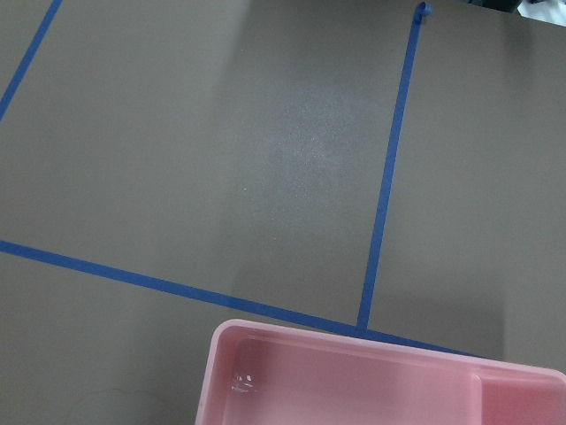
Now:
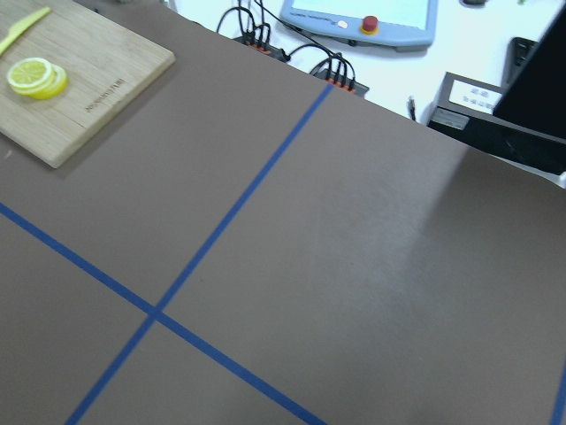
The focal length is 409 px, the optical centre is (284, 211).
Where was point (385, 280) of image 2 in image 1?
[196, 123]
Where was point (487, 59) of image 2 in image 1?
out of view
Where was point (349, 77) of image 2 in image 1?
out of view
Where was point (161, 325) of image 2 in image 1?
out of view
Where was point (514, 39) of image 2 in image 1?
out of view
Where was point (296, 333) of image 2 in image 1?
[110, 203]
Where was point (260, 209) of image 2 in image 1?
[40, 85]
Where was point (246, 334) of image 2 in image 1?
[54, 220]
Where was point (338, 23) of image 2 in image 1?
out of view
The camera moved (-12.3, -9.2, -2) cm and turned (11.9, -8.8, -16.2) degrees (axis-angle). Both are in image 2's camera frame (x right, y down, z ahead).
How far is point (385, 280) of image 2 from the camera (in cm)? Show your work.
Match in image 1: (196, 123)
Lens distortion: small
Corrected for the turn = (196, 123) rotated by (-11.9, 8.8, 16.2) degrees = (276, 198)
Parallax in x = 276 − 385 = -109 px
Pixels from centre = 276 − 284 = -8 px
Depth = (focal length × move right − pixels from centre × move ahead) ÷ parallax = (409 × (-12.3) − (-8) × (-2)) ÷ (-109) = (-5030.7 − 16) ÷ (-109) = -5046.7 ÷ (-109) = 46.3 cm
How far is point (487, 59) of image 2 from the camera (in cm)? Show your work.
Match in image 1: out of view, so can't triangulate
Depth by eye ≈ 77.4 cm
